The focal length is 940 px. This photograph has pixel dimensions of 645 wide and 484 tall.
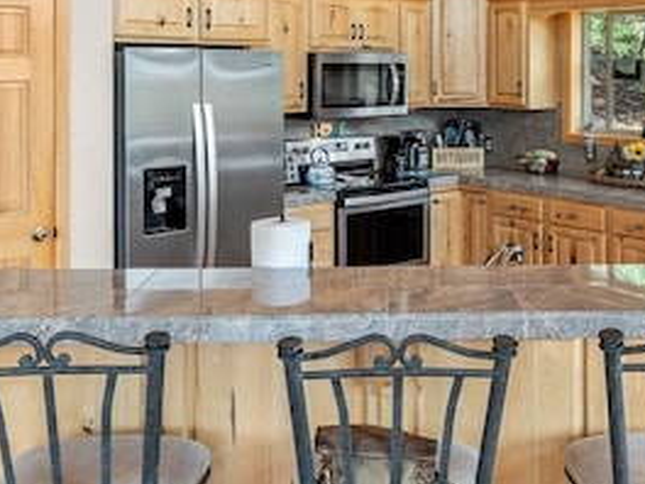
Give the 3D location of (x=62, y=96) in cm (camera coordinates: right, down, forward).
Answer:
(-114, -65, 426)

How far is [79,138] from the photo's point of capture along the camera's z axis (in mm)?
4323

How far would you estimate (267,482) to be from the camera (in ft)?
7.72

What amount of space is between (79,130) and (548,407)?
2759mm

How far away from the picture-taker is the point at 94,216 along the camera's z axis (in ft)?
14.4

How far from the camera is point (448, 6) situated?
244 inches

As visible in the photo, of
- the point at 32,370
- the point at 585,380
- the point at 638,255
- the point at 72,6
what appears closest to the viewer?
the point at 32,370

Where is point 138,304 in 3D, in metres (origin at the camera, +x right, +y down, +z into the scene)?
(-0.41, 0.14, 2.16)

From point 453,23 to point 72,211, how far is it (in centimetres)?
303

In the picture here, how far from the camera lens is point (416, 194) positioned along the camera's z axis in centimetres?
588

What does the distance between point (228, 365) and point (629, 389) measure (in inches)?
38.4

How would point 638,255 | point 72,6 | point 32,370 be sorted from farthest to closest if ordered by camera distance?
1. point 638,255
2. point 72,6
3. point 32,370

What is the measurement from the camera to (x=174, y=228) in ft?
15.3

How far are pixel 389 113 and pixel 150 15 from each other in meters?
1.82

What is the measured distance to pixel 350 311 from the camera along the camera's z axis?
2038 millimetres

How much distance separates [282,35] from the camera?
18.1ft

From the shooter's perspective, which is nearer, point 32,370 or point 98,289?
point 32,370

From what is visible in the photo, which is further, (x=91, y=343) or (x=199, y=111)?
(x=199, y=111)

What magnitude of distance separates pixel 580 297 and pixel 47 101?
9.38 feet

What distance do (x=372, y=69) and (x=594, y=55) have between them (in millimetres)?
1522

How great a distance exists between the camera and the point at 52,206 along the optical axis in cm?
432

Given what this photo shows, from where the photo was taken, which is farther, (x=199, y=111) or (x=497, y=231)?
(x=497, y=231)

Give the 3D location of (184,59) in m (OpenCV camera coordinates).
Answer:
(-0.66, -0.88, 4.58)
